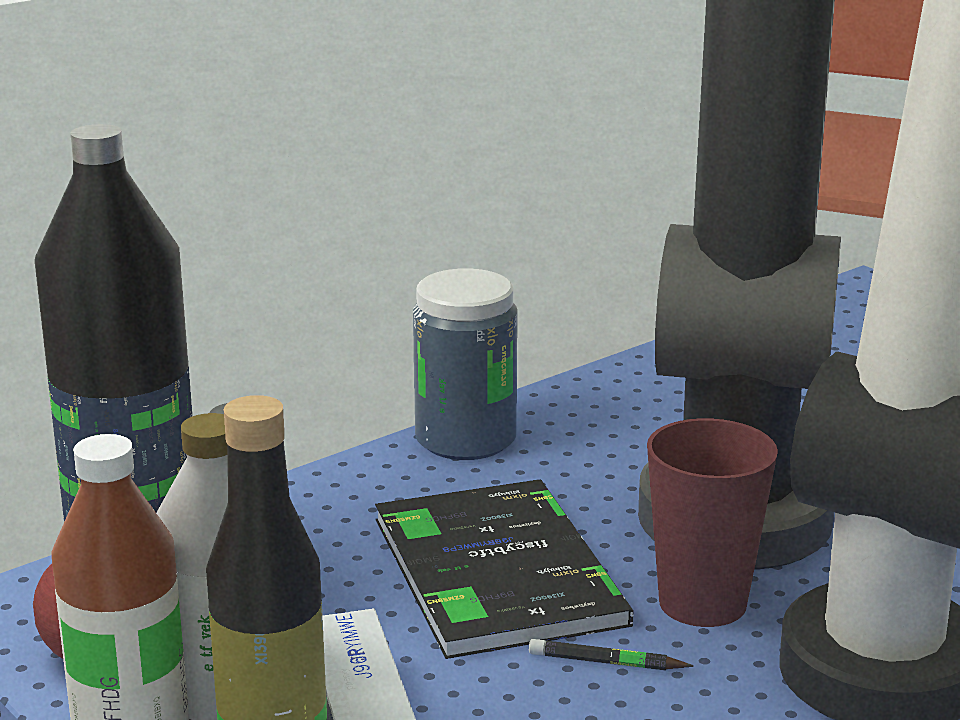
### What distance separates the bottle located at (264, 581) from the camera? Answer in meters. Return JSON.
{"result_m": 0.910}

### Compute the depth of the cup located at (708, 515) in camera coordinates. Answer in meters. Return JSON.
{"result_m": 1.089}

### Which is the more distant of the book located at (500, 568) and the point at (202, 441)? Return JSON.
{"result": "book located at (500, 568)"}

